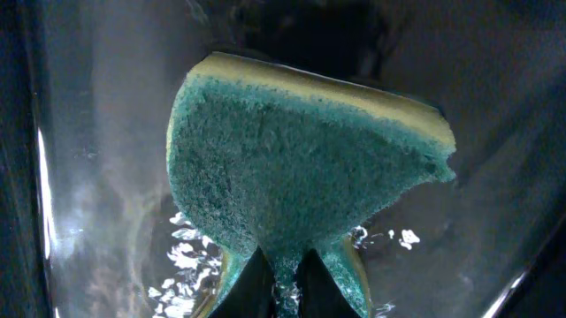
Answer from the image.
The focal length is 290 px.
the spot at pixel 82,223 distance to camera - 10.6 centimetres
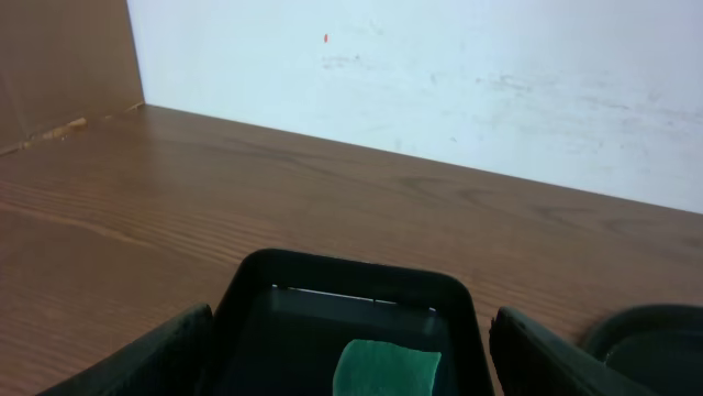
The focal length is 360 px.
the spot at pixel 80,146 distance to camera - 50.7 centimetres
